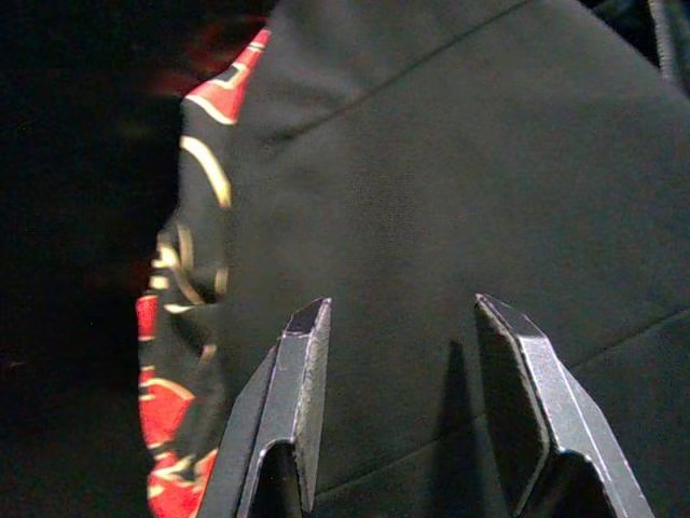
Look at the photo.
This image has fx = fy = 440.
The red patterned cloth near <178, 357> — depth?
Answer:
about 0.19 metres
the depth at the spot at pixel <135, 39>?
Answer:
about 0.18 metres
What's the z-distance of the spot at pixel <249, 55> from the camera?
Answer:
about 0.21 metres
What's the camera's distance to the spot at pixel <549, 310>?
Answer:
about 0.13 metres
